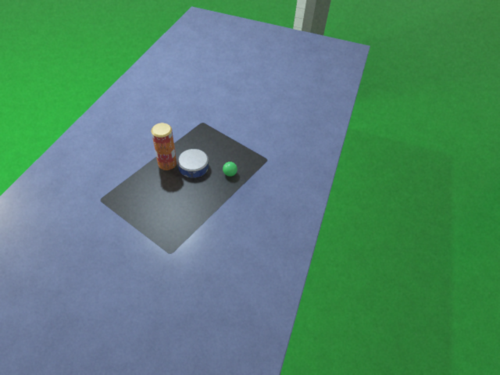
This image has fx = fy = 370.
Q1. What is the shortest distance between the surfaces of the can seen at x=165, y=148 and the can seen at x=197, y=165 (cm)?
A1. 0.7

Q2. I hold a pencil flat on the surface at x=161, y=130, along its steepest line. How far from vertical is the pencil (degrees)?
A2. 90

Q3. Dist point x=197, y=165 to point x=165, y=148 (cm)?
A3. 9.9

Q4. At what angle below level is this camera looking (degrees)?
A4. 51

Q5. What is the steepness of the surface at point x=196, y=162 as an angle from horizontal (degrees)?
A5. 0

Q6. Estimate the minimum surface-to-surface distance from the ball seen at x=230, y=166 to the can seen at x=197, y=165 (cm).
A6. 4.3

